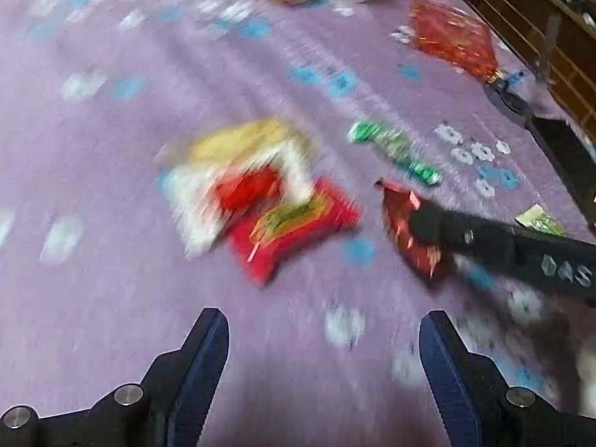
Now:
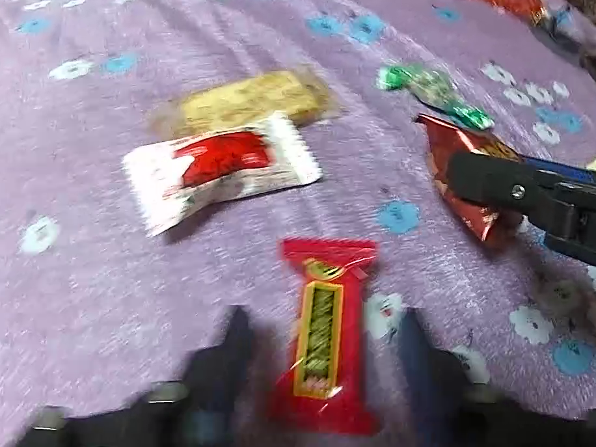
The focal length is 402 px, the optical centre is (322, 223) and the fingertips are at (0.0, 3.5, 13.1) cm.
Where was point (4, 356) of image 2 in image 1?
[29, 347]
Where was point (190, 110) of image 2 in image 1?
[196, 144]
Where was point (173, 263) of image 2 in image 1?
[182, 276]
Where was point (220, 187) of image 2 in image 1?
[224, 216]
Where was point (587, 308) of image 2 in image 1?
[505, 333]
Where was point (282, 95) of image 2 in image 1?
[271, 141]
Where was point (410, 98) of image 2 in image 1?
[374, 150]
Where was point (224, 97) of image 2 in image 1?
[225, 138]
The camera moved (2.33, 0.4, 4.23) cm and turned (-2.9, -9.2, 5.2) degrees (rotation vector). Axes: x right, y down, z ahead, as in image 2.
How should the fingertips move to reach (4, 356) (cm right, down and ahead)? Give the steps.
Same point in image 1: (29, 347)
Lens distortion: too large to triangulate
Depth by eye ≈ 11.2 cm
Right of the camera ≈ -12.2 cm
Down from the camera ≈ 5.1 cm
From the fingertips = (right, down, depth) - fingertips = (-12.2, 5.1, 11.2) - (0.0, 3.5, 13.1) = (-12.2, 1.6, -1.9) cm
If I closed now, would that point be between the fingertips? no
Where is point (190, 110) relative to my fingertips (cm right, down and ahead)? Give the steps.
Same point in image 1: (196, 144)
Lens distortion: small
Corrected for the turn = (196, 144) rotated by (2.9, 9.2, -5.2) degrees = (256, 135)
Shift in x = 256 - 190 = 66 px
Pixels from centre = 256 - 322 = -66 px
Depth = (focal length × move right - pixels from centre × move ahead) / shift = (402 × 2.33 - (-66) × 4.23) / 66 = (936.66 - (-279.18)) / 66 = 1215.84 / 66 = 18.4 cm
Right of the camera ≈ -6.5 cm
Down from the camera ≈ -5.6 cm
From the fingertips = (right, down, depth) - fingertips = (-6.5, -5.6, 18.4) - (0.0, 3.5, 13.1) = (-6.5, -9.1, 5.3) cm
If I closed now, would that point be between the fingertips? no
